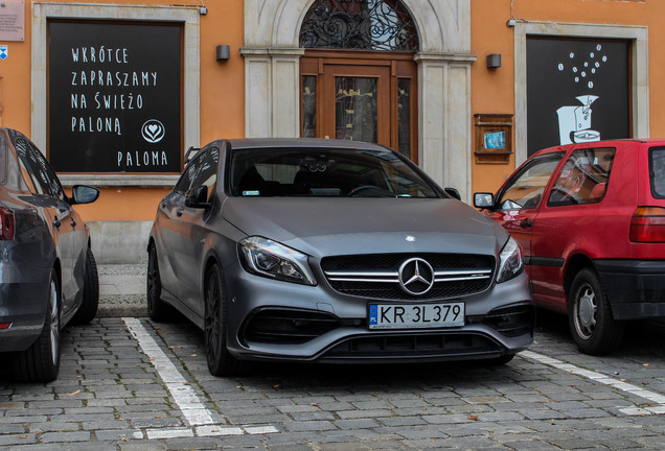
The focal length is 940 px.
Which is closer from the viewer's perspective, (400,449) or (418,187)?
(400,449)

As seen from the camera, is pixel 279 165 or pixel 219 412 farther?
pixel 279 165

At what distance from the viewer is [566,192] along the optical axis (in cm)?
731

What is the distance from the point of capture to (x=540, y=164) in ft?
26.3

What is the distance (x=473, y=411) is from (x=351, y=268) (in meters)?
1.03

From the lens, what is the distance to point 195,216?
667cm

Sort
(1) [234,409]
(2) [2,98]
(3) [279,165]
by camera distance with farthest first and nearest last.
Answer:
1. (2) [2,98]
2. (3) [279,165]
3. (1) [234,409]

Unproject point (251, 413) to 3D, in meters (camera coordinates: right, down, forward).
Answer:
(-0.42, 0.97, 4.85)

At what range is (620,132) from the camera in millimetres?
15016

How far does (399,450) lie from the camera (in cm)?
414

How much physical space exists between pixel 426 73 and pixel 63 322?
8.90m

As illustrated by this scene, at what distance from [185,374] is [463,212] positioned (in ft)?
6.78

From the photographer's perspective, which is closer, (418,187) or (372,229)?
(372,229)

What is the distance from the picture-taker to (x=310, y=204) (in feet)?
19.7

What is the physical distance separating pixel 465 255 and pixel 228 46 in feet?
28.2

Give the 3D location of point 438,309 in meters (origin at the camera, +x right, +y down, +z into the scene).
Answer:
(0.60, 0.47, 5.29)

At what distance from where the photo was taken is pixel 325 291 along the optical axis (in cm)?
520

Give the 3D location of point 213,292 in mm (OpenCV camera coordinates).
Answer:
(-731, 415, 5781)

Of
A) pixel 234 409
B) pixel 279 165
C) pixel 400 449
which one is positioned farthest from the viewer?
pixel 279 165

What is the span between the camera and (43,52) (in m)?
12.9

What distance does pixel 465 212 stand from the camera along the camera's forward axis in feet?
20.2

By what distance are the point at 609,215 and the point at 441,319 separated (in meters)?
1.84

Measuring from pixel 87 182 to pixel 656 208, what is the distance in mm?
8719
